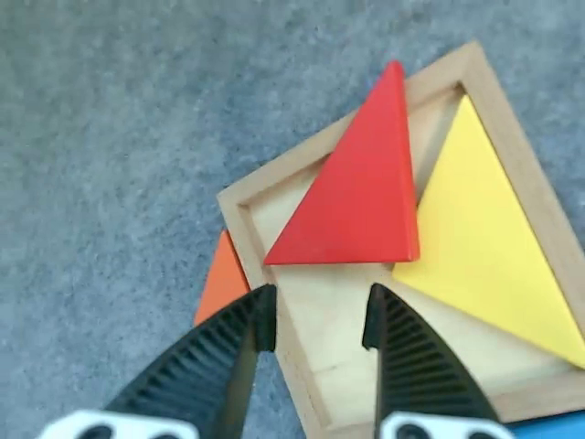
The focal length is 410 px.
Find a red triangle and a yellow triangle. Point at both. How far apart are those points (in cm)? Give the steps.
Red triangle: pixel (356, 200), depth ≈ 15.1 cm
Yellow triangle: pixel (484, 247), depth ≈ 14.2 cm
Difference in the image plane ≈ 4.6 cm
Depth difference = 15.1 - 14.2 = 0.9 cm
Straight-line distance = √(difference in the image plane² + depth difference²) = √(4.6² + 0.9²) = 4.7 cm
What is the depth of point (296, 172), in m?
0.172
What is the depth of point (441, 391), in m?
0.085
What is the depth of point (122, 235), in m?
0.234
